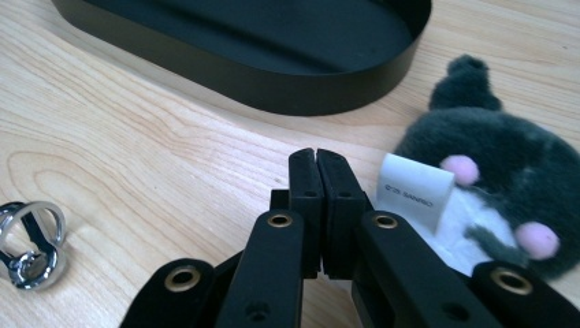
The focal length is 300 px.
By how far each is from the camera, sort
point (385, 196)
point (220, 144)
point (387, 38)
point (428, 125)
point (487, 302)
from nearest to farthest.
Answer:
point (487, 302) → point (385, 196) → point (428, 125) → point (220, 144) → point (387, 38)

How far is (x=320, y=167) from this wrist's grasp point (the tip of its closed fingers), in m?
0.019

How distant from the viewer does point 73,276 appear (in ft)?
0.399

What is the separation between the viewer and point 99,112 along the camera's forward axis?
17.1 cm

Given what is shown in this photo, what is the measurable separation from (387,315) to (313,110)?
11.8 centimetres

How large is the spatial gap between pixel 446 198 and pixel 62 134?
7.59 inches

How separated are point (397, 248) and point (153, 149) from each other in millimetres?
135

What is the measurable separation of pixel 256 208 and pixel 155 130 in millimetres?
75

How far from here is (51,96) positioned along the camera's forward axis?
7.02 inches

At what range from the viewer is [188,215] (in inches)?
5.37

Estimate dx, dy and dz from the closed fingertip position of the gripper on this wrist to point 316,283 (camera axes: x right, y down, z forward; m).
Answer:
(0.002, 0.042, 0.008)

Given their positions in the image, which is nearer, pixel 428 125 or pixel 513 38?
pixel 428 125

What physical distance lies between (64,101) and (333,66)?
0.538 feet

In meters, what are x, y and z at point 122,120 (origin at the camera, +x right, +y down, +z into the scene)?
(-0.094, -0.024, 0.167)

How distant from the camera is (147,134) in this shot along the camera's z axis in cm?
16.2

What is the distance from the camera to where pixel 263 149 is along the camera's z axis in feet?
0.512

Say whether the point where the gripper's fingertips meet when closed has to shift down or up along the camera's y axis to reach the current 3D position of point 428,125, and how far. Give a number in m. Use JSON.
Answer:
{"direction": "up", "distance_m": 0.024}

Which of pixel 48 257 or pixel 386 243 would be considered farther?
pixel 48 257

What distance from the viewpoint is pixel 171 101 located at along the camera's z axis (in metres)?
0.175

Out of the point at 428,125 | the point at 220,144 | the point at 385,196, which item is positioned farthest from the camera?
the point at 220,144

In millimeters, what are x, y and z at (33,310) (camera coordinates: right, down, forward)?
(-99, 57, 115)

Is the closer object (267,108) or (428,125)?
(428,125)

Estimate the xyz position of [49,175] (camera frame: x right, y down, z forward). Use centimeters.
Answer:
(-12.0, 0.6, 14.8)

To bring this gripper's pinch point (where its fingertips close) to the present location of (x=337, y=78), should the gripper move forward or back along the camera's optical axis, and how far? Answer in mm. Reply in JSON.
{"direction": "forward", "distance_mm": 33}

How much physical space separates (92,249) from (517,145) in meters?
0.181

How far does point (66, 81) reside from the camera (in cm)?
18.6

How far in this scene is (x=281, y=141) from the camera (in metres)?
0.159
